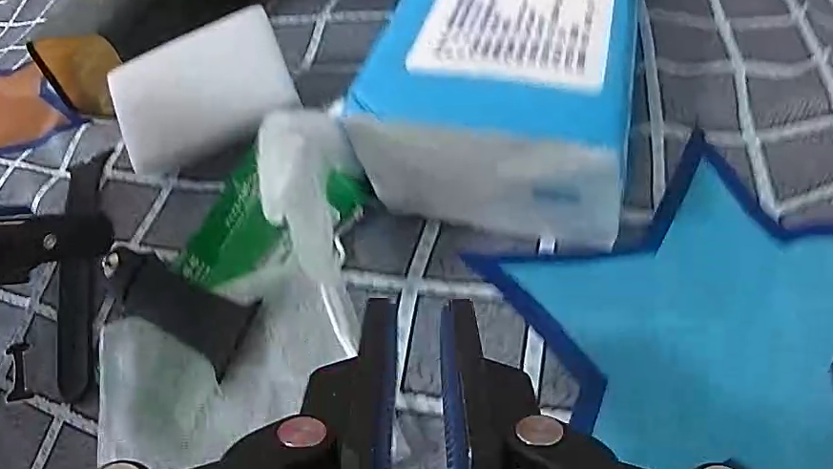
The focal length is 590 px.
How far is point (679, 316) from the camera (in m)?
0.172
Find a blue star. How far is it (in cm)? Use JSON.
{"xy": [707, 342], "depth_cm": 16.3}
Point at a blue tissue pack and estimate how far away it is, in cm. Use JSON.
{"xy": [489, 100], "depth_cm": 17.5}
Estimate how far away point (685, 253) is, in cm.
18.6
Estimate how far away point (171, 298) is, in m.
0.202
